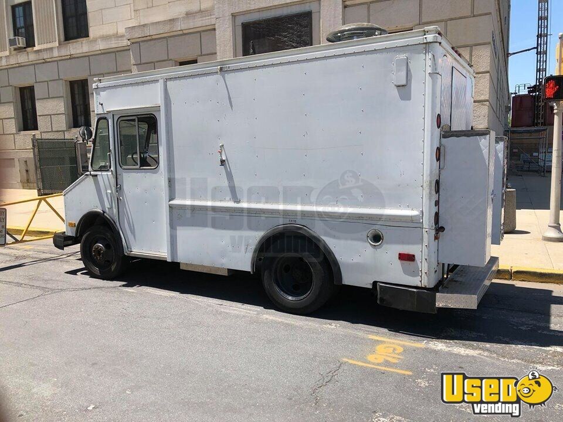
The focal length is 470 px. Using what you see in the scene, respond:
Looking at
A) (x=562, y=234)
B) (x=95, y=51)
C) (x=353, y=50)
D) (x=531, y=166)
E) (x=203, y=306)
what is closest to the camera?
(x=353, y=50)

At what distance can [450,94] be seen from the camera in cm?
512

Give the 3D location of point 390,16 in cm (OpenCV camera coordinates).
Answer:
(280, -500, 1215)

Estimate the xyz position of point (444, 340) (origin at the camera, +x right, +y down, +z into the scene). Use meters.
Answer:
(1.70, 1.35, 4.92)

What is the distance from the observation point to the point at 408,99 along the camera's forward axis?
4.71 m

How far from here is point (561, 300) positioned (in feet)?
20.3

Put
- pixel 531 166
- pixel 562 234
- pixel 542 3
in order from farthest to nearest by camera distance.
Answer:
pixel 542 3, pixel 531 166, pixel 562 234

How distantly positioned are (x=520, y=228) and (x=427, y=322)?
6.32m

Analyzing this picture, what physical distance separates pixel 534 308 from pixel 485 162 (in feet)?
8.01

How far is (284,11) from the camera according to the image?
535 inches

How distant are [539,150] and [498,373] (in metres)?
35.4

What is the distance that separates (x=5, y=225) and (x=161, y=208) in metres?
4.53

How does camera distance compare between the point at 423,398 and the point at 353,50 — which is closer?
the point at 423,398

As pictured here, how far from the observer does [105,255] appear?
736 centimetres

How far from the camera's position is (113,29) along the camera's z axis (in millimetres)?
18266

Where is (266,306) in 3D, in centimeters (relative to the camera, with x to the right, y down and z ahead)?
(-19, 123, 610)

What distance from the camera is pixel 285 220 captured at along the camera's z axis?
556cm

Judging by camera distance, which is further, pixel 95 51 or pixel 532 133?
pixel 532 133

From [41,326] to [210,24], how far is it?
39.1 ft

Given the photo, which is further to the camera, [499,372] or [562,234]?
[562,234]

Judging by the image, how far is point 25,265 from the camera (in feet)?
28.6

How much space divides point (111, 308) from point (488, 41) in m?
10.3

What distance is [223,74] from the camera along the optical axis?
5.79 metres
